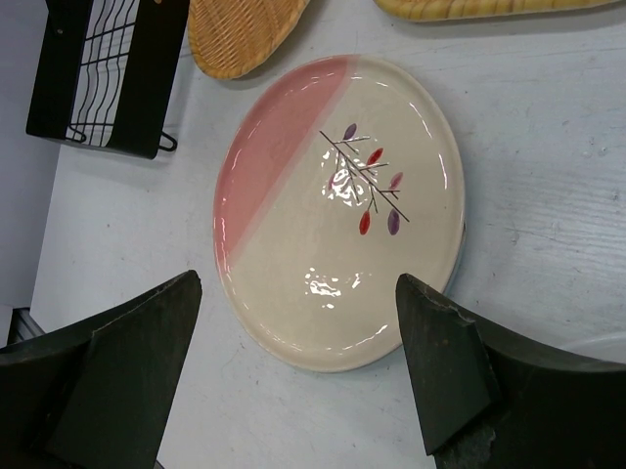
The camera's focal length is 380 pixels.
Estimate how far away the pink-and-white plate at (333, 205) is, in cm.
24.7
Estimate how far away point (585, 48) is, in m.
0.190
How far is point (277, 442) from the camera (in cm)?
29.1
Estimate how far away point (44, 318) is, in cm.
63.9
